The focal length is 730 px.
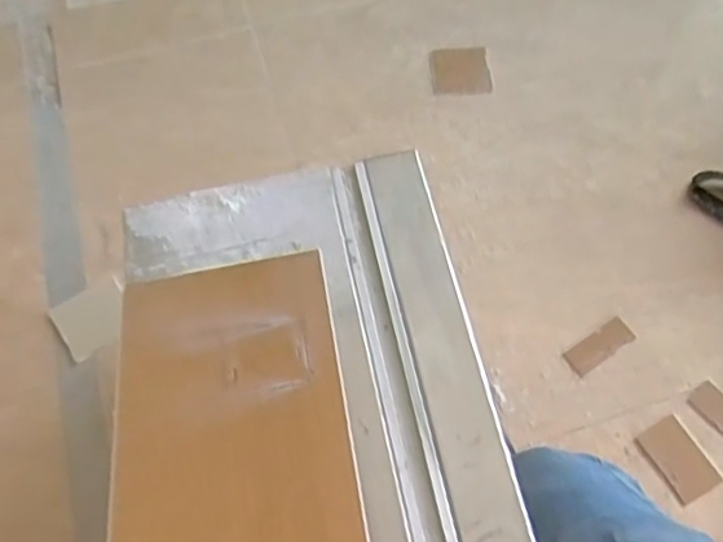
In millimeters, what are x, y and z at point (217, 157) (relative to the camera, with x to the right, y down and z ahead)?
(-207, -165, 1064)

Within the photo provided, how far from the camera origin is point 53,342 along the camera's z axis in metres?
0.965

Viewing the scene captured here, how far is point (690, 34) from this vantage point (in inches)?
43.38

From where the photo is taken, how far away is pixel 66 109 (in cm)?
113.1

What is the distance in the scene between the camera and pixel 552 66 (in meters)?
1.119

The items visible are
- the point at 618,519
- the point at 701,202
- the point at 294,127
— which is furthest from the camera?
the point at 294,127

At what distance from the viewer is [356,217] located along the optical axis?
0.701m

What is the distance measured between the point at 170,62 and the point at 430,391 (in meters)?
0.782

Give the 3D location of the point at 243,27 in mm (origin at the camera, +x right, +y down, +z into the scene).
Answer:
(-191, -396, 1190)

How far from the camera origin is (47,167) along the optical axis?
42.55 inches

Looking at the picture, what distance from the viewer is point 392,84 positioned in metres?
1.122

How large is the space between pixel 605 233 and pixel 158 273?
0.600 metres

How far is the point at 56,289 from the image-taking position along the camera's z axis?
1.001 m

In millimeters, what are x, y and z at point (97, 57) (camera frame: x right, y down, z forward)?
(-420, -341, 1183)

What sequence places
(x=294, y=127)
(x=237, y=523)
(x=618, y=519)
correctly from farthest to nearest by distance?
(x=294, y=127) → (x=618, y=519) → (x=237, y=523)

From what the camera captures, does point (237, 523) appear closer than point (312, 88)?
Yes

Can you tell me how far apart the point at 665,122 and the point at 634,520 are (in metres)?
0.643

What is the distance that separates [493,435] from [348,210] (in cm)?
25.4

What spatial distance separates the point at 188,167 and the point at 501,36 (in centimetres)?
53.4

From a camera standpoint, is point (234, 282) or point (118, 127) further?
point (118, 127)

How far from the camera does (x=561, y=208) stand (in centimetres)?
100.0

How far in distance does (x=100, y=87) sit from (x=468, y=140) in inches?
22.66

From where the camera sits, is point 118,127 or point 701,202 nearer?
point 701,202
